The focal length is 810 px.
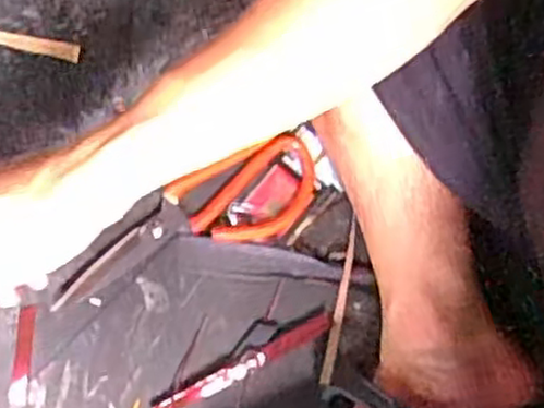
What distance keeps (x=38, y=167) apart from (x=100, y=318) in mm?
205

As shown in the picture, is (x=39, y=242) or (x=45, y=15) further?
(x=45, y=15)

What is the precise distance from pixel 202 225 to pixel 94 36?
174 mm

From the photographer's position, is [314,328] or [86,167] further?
[314,328]

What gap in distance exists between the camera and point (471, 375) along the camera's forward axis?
562mm

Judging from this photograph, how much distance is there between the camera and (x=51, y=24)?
0.64 meters

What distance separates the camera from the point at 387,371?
58.1 centimetres

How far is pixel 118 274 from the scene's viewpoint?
59.8 centimetres

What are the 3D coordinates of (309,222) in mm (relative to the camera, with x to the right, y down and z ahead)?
(29, 14, 641)

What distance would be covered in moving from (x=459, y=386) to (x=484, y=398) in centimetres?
1.7

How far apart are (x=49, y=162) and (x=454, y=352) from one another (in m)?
0.31

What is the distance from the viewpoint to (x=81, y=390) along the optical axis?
1.949ft

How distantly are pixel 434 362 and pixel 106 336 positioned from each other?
236 millimetres

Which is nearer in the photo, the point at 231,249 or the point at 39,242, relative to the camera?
the point at 39,242

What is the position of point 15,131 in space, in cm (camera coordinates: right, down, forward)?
(-19.8, -5.6, 61.5)

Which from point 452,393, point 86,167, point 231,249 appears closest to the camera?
point 86,167

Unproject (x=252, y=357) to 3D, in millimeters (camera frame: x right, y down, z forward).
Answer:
(-15, 112, 600)

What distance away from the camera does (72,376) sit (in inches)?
23.41

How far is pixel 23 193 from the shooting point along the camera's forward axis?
0.42m

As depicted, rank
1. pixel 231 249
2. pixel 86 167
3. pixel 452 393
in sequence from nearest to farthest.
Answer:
1. pixel 86 167
2. pixel 452 393
3. pixel 231 249

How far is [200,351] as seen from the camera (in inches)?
23.90

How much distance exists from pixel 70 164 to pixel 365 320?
11.23 inches

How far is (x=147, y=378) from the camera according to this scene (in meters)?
0.60
